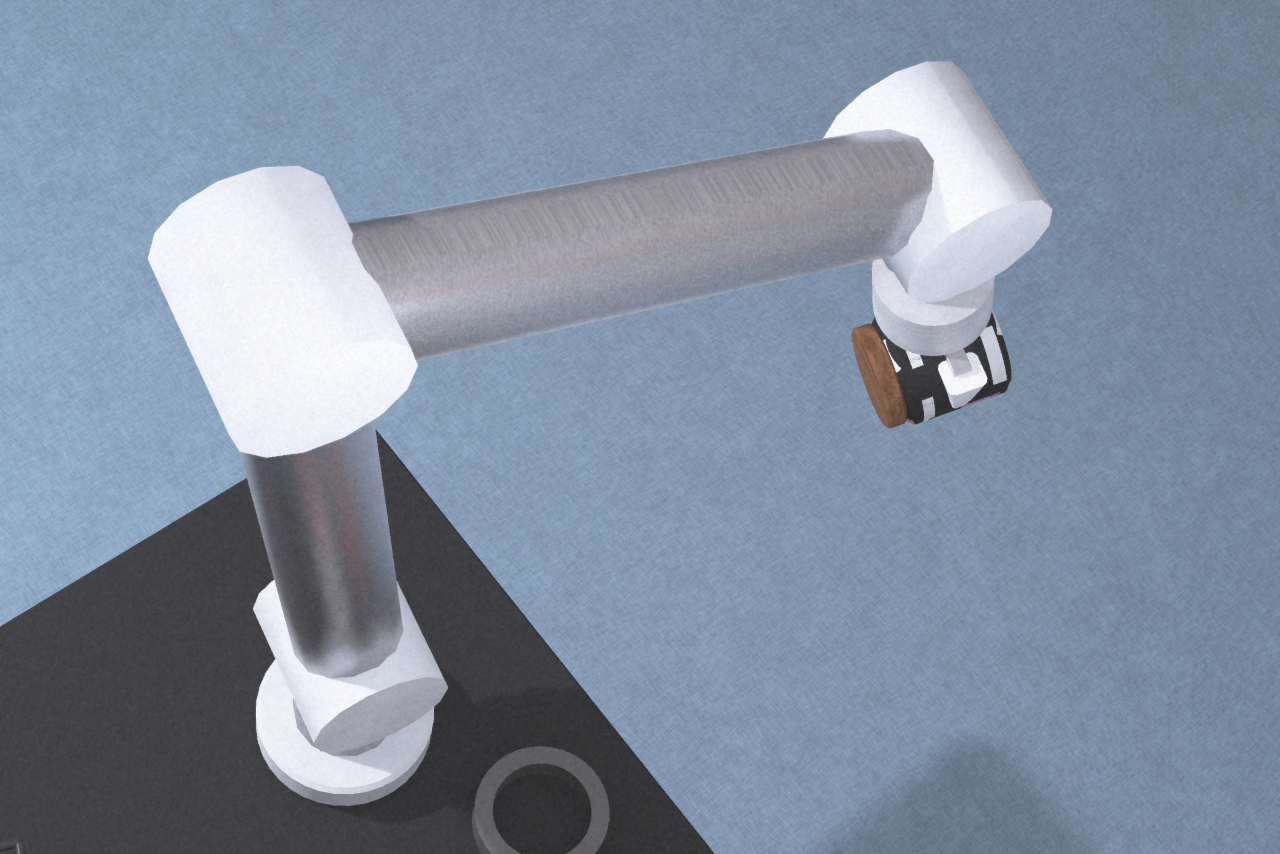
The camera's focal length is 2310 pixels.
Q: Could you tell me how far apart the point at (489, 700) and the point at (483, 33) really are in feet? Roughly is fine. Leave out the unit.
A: 4
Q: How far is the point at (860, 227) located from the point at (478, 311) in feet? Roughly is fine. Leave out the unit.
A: 1
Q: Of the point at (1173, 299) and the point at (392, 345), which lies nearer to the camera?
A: point at (392, 345)
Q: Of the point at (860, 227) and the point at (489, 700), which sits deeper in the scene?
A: point at (489, 700)
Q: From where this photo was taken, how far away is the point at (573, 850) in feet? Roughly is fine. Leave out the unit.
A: 6
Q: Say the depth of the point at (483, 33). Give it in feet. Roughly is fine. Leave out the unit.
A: 10
